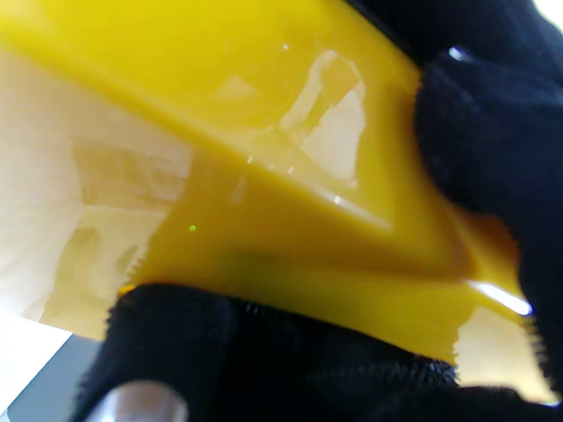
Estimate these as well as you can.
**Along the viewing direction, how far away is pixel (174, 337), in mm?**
67 mm

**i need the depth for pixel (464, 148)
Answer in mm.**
64 mm

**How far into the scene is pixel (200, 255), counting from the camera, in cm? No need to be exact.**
7 cm

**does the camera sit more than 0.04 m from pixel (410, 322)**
Yes

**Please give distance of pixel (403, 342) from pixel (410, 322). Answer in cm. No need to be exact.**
1 cm

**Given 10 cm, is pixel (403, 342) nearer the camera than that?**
Yes

